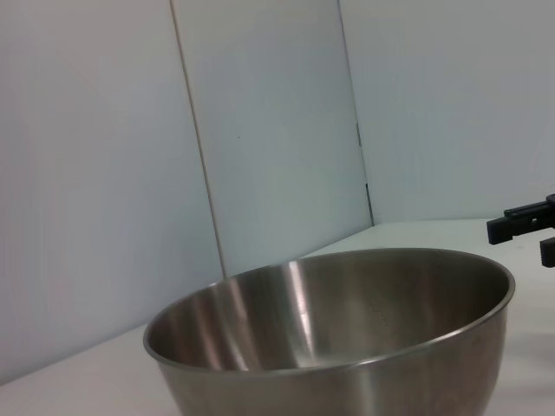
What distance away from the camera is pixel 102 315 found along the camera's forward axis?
63.6cm

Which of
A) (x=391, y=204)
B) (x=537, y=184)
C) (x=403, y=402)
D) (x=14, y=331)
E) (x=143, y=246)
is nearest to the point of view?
(x=403, y=402)

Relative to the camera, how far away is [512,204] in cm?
85.7

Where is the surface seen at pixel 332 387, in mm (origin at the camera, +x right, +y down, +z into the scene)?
(24, 70, 210)

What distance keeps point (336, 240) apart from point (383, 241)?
0.350ft

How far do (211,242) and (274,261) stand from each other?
0.132 m

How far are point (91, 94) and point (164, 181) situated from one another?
14.1cm

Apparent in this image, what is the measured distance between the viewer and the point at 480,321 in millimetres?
227

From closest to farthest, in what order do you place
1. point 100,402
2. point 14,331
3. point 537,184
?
point 100,402, point 14,331, point 537,184

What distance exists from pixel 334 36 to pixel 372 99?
0.135 meters

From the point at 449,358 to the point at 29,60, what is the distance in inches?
21.71

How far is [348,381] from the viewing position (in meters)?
0.209

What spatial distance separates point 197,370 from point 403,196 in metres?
0.814

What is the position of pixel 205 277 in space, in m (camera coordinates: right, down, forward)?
(-0.094, 0.096, 0.746)

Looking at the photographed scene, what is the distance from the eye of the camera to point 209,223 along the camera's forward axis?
755 mm

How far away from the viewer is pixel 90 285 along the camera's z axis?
2.057 feet

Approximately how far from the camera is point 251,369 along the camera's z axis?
1.218 feet

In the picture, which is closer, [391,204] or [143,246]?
[143,246]

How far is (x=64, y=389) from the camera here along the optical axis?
50.0 centimetres

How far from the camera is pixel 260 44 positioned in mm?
844

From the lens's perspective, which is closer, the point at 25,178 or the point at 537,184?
the point at 25,178

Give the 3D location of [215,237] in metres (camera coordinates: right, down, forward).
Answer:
(-0.081, 0.040, 0.762)

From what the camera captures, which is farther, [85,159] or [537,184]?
[537,184]
